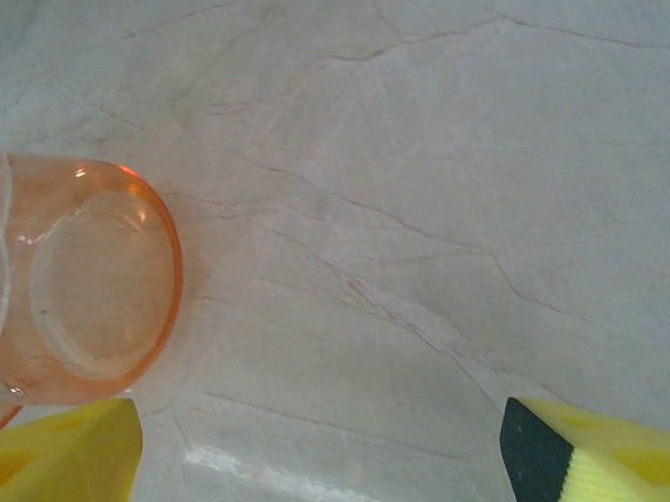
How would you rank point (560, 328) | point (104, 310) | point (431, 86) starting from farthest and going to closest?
point (104, 310) → point (431, 86) → point (560, 328)

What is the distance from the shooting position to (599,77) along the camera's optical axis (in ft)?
0.51

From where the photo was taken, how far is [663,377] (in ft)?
0.46

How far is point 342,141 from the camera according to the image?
18.0 cm

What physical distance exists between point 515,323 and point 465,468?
5.0cm

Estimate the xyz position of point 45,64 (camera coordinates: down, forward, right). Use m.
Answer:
(-0.100, 0.237, -0.155)

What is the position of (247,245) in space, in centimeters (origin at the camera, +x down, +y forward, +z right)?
(-0.2, 18.6, -3.6)

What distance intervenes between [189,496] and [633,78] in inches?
8.66

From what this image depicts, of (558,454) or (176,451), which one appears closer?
(558,454)

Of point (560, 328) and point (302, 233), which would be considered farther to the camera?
point (302, 233)

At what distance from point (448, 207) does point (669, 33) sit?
0.287ft

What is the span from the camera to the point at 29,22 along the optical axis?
244mm

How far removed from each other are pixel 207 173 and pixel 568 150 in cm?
13.9

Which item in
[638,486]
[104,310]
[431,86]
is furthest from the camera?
[104,310]

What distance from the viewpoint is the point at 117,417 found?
8.2 cm

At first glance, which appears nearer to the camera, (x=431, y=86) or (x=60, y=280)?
(x=431, y=86)

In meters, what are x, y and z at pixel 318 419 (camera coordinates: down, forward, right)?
(0.062, 0.169, -0.006)

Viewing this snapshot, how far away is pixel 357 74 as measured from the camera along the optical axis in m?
0.18

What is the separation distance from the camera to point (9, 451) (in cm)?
6.8

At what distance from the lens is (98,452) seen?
75 mm

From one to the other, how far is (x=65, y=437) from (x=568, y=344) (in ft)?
0.46

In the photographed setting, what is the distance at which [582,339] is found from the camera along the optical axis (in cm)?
14.7

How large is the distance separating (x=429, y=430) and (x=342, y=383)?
34mm
